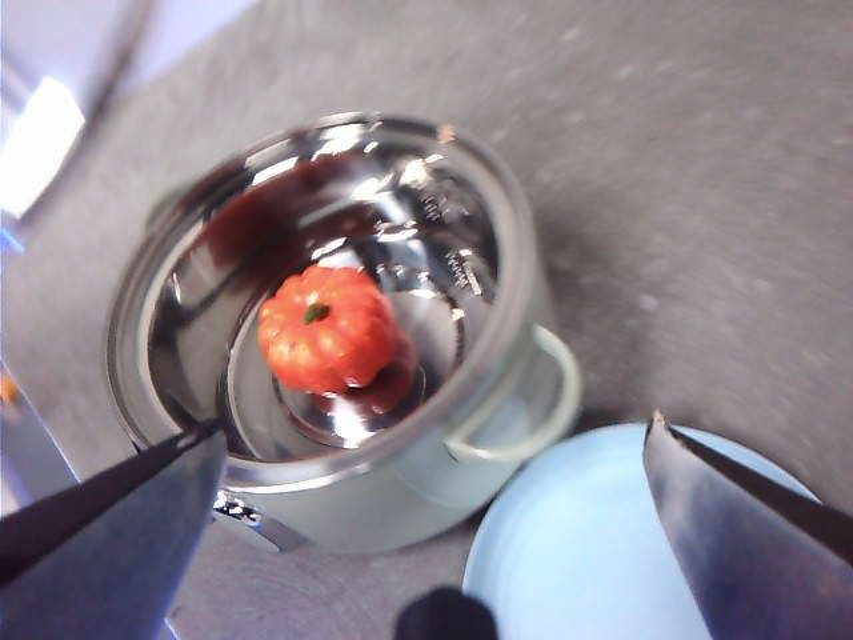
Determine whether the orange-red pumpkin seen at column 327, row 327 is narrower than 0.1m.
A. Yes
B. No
A
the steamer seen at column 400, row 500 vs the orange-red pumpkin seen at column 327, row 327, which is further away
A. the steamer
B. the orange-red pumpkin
B
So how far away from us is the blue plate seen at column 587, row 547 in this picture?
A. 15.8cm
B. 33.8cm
B
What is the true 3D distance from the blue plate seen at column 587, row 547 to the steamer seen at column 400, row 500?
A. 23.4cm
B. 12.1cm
B
